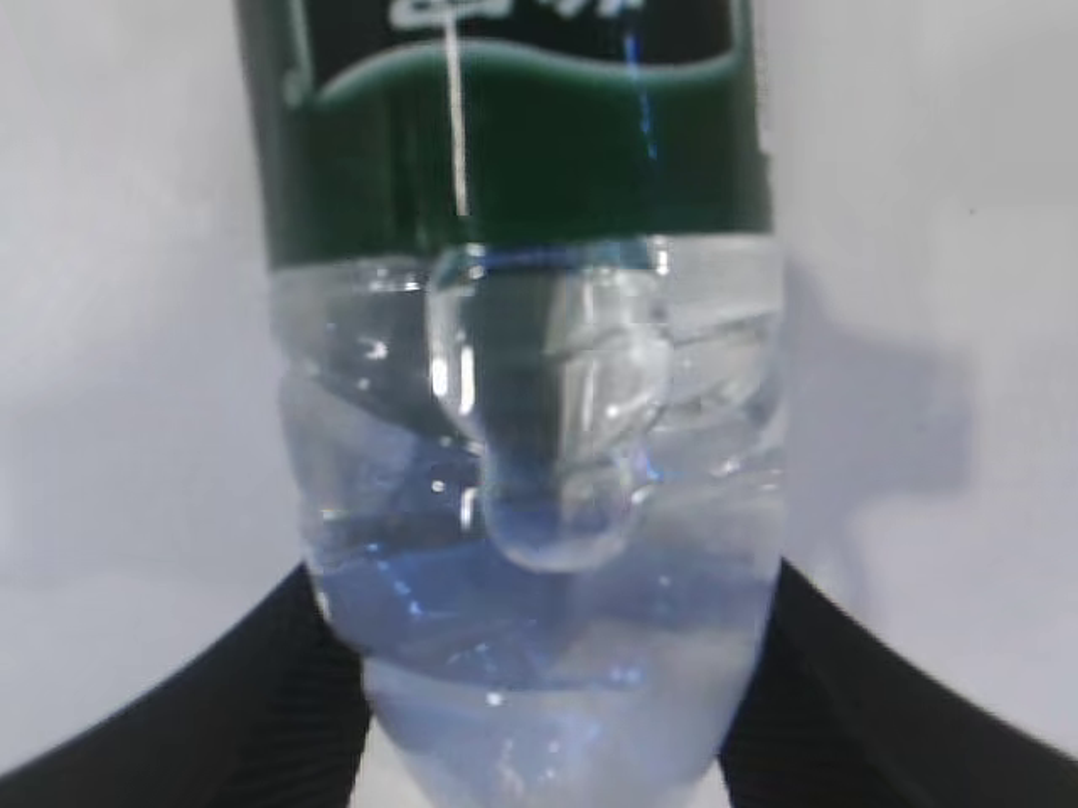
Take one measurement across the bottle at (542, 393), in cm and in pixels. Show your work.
True span ≈ 7.9 cm
Edges: (285, 421), (780, 368)
Span in pixels = √((780 - 285)² + (421 - 368)²) = 498 px
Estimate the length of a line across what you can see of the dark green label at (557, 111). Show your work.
True span ≈ 7.7 cm
Edges: (258, 134), (755, 96)
Span in pixels = √((755 - 258)² + (134 - 96)²) = 498 px
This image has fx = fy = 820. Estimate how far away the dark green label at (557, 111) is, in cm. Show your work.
Depth = focal length · true span / span in pixels = 820 · 7.7 / 498 = 12.7 cm
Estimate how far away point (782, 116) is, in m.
0.133
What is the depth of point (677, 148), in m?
0.128
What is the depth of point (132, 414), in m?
0.127
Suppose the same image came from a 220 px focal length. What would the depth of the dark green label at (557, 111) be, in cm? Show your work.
Depth = focal length · true span / span in pixels = 220 · 7.7 / 498 = 3.4 cm
